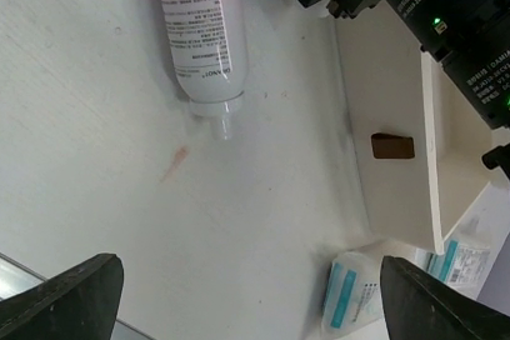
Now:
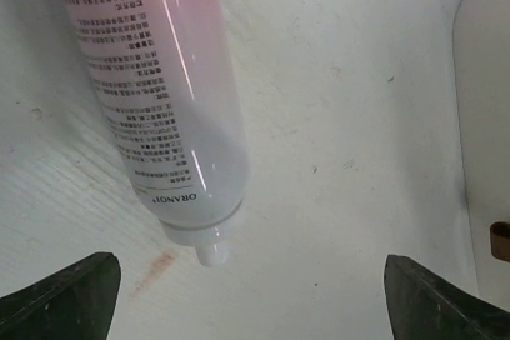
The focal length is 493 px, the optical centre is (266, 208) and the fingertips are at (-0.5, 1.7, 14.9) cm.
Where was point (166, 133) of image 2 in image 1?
[217, 26]
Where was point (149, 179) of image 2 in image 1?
[202, 59]
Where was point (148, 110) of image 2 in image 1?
[208, 11]
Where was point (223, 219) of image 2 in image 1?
[232, 97]
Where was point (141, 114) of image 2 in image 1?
[204, 13]
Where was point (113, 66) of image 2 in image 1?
out of view
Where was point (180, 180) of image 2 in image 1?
[222, 58]
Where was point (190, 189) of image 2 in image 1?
[227, 65]
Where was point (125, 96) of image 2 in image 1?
[196, 3]
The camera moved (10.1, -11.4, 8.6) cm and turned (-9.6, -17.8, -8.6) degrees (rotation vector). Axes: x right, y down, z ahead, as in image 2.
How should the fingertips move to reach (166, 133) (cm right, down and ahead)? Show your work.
Match in image 1: (217, 26)
Lens distortion: small
Without the rotation = (217, 26) rotated by (9.6, 17.8, 8.6) degrees = (412, -76)
Parallax in x = 412 - 166 = 246 px
Pixels from centre = 412 - 266 = 146 px
Depth = (focal length × move right - pixels from centre × move ahead) / parallax = (493 × 10.1 - 146 × 8.6) / 246 = (4979.3 - 1255.6) / 246 = 3723.7 / 246 = 15.1 cm
Right of the camera = (x - centre x) × depth / focal length = (166 - 266) × 15.1 / 493 = -3.1 cm
Down from the camera = (y - centre y) × depth / focal length = (133 - 208) × 15.1 / 493 = -2.3 cm
Offset = (right, down, depth) - fingertips = (-3.1, -2.3, 15.1) - (-0.5, 1.7, 14.9) = (-2.6, -4.0, 0.2) cm
Between the fingers? no
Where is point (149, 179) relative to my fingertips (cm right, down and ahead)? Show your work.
Match in image 1: (202, 59)
Lens distortion: small
Without the rotation = (202, 59) rotated by (9.6, 17.8, 8.6) degrees = (389, -37)
Parallax in x = 389 - 149 = 240 px
Pixels from centre = 389 - 266 = 123 px
Depth = (focal length × move right - pixels from centre × move ahead) / parallax = (493 × 10.1 - 123 × 8.6) / 240 = (4979.3 - 1057.8) / 240 = 3921.5 / 240 = 16.3 cm
Right of the camera = (x - centre x) × depth / focal length = (149 - 266) × 16.3 / 493 = -3.9 cm
Down from the camera = (y - centre y) × depth / focal length = (179 - 208) × 16.3 / 493 = -1.0 cm
Offset = (right, down, depth) - fingertips = (-3.9, -1.0, 16.3) - (-0.5, 1.7, 14.9) = (-3.4, -2.7, 1.4) cm
Between the fingers? no
